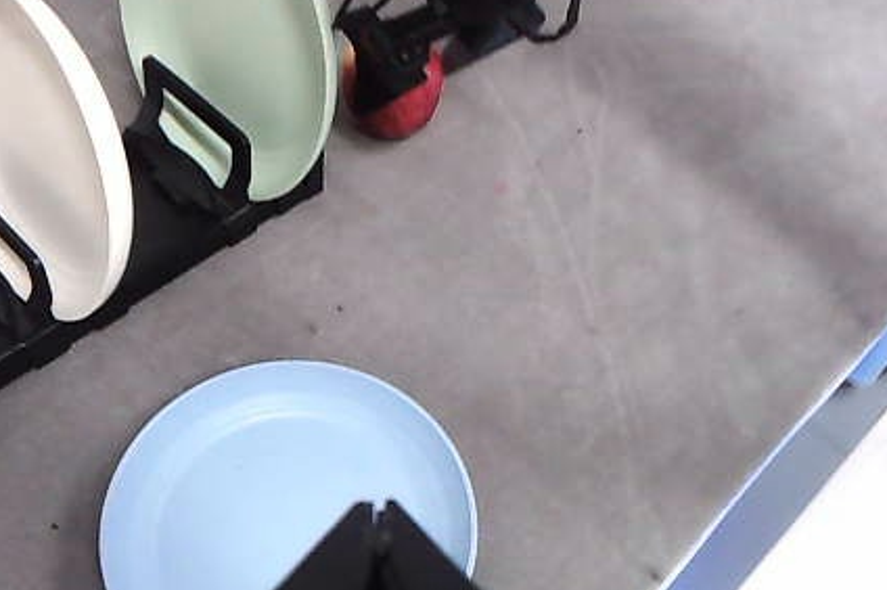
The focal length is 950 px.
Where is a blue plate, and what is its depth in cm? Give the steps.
Pixel: (285, 519)
Edge pixels: (99, 557), (448, 439)
Size in the image = √((448 - 99)² + (557 - 439)²) = 368 px
Real size ≈ 20.1 cm
Distance = focal length · real size / size in the image = 950 · 20.1 / 368 = 51.9 cm
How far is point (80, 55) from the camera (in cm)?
46.7
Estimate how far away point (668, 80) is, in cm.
75.7
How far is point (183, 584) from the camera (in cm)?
50.4
